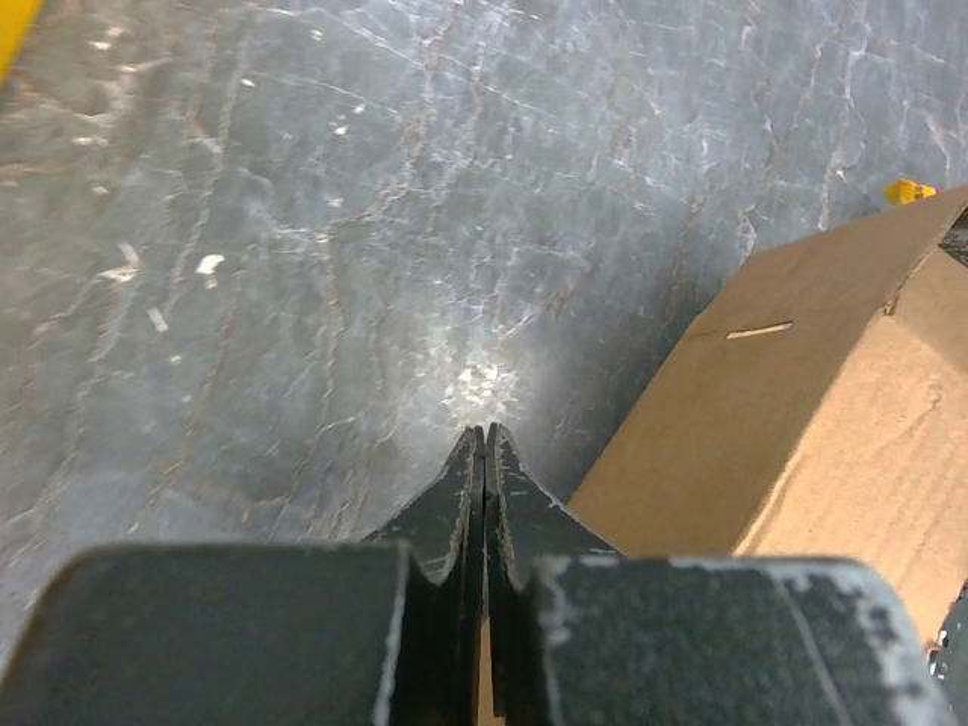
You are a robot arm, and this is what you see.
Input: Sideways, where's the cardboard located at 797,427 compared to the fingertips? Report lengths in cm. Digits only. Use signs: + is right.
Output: 7.3
